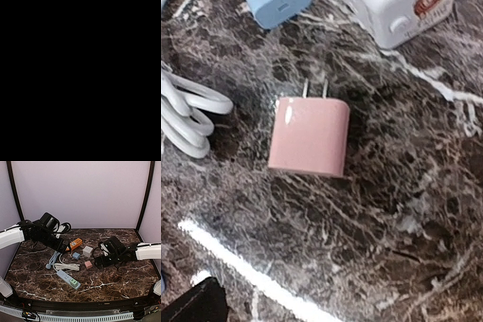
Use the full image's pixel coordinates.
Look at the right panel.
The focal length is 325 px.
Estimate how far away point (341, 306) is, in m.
0.181
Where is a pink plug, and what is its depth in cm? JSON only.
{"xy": [310, 137], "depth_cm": 17.8}
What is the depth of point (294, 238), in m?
0.194
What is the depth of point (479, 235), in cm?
17.9
